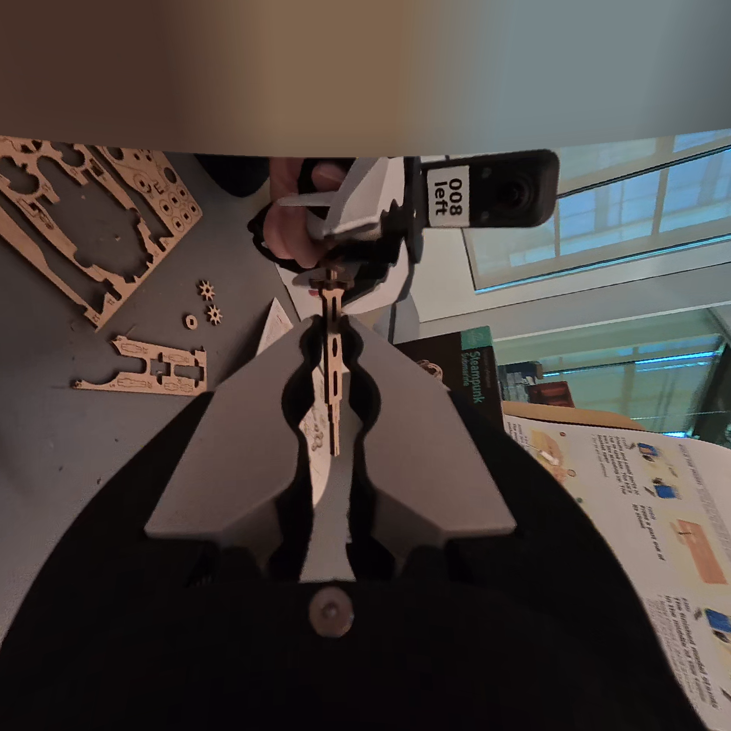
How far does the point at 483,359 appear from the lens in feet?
1.65

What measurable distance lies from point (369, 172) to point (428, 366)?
38.7 cm

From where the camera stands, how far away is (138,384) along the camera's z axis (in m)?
0.20

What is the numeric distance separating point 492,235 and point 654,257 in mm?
1275

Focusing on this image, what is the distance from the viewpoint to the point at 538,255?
3.33 m

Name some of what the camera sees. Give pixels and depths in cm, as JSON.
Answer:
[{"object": "cut-out wooden sheet", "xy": [59, 213], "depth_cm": 17.2}, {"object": "dark box", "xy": [466, 368], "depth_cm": 50.4}, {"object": "small wooden gear", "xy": [328, 278], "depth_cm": 14.3}, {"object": "thin slotted wooden strip", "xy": [333, 368], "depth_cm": 14.3}]

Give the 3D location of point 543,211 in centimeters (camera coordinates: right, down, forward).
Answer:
(10.7, -9.5, 23.4)

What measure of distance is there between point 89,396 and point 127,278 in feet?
0.23

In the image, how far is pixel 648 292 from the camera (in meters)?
3.22

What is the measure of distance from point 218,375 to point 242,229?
0.440 feet

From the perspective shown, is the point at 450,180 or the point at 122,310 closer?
the point at 122,310

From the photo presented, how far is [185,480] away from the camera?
0.234 ft

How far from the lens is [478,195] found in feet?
0.81

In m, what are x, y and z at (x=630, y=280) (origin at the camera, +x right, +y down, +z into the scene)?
(2.238, -0.739, 3.341)

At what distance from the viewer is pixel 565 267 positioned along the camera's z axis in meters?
3.39

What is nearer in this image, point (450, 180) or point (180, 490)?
point (180, 490)

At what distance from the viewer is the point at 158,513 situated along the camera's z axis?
6.5 centimetres

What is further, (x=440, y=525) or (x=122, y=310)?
(x=122, y=310)
